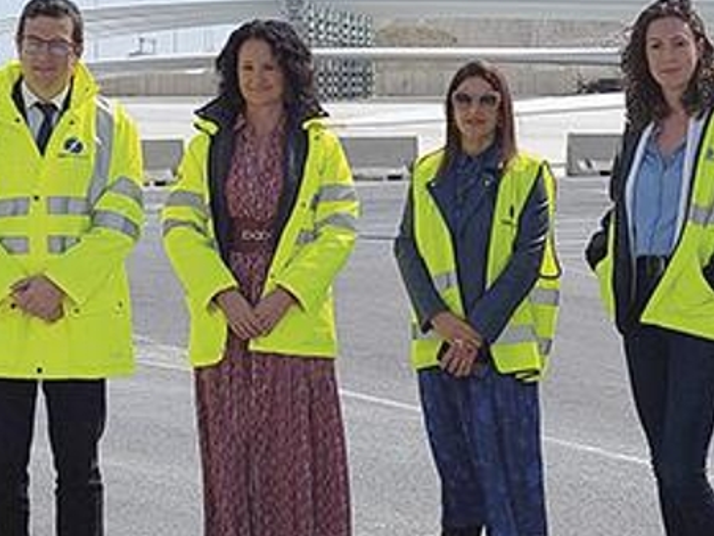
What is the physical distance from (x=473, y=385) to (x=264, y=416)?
0.71 m

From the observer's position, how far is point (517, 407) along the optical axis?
7.19 meters

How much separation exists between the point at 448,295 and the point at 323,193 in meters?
0.56

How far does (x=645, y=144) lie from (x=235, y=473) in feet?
5.51

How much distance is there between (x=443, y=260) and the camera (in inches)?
284

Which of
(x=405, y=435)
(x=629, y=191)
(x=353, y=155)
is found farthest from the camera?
(x=353, y=155)

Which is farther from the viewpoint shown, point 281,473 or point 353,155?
point 353,155

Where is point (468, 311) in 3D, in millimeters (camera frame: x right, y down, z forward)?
(368, 143, 7175)

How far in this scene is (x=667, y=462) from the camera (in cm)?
674

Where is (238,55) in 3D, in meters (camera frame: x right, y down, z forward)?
(-0.38, -0.69, 7.03)

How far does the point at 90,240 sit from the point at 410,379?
6.48 m

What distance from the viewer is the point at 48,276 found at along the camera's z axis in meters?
6.87

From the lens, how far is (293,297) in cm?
693

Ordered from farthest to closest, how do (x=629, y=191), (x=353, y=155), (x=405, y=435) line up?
(x=353, y=155)
(x=405, y=435)
(x=629, y=191)

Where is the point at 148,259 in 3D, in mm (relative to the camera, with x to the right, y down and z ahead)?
(-1992, -83, 20681)

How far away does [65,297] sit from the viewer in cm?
687

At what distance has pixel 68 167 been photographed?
22.7 ft

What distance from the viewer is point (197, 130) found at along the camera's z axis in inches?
287

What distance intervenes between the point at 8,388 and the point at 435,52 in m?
63.7

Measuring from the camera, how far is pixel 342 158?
7111 mm

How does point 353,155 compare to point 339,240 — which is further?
point 353,155

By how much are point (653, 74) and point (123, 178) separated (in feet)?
5.66

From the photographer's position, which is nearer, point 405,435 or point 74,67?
point 74,67
